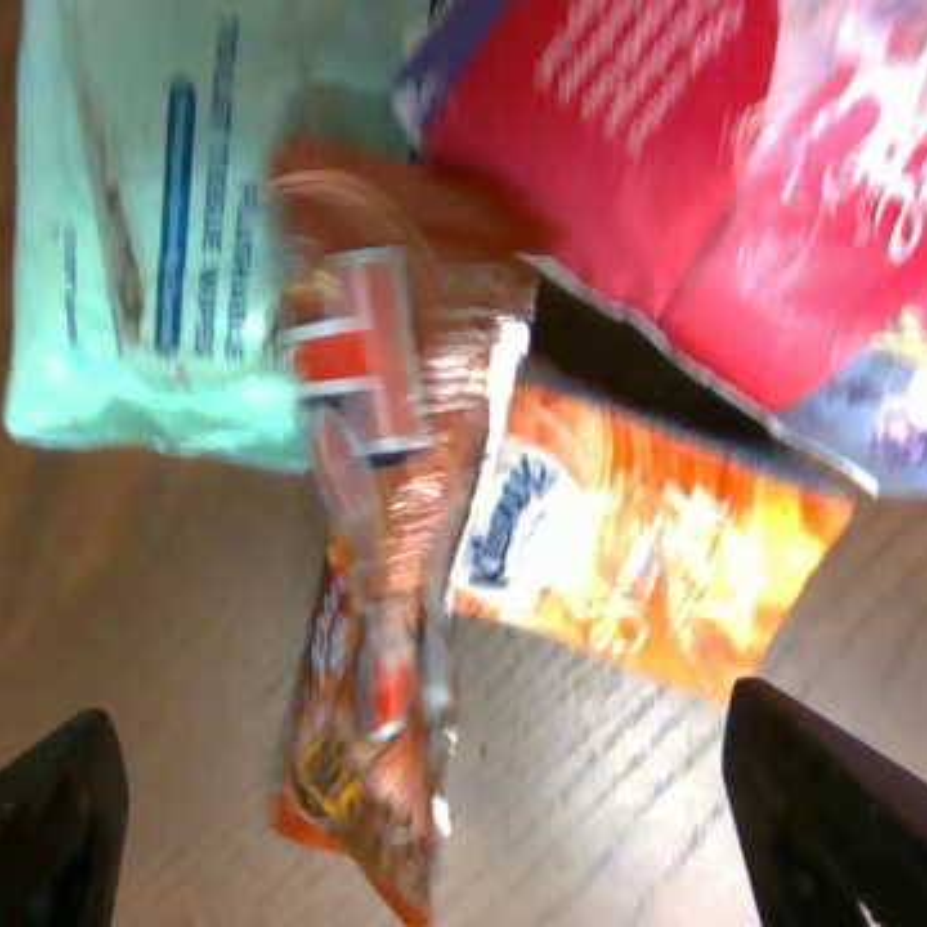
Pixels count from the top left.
delta to the mint-green packet (gripper frame) - Left by 0.042 m / up by 0.070 m / forward by 0.094 m
